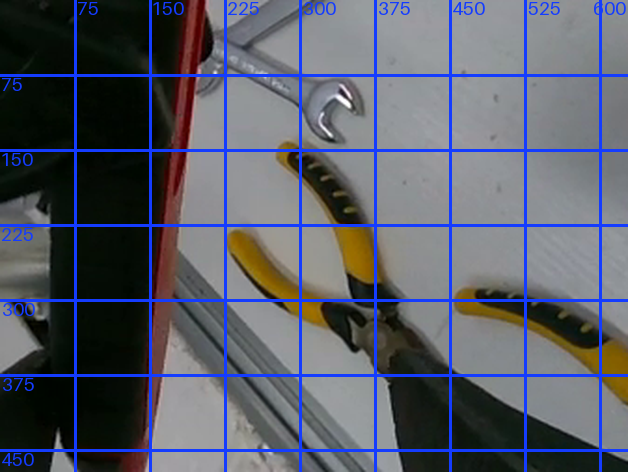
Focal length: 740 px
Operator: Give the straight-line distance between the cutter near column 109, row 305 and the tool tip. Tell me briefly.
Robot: Close to 4.2 centimeters.
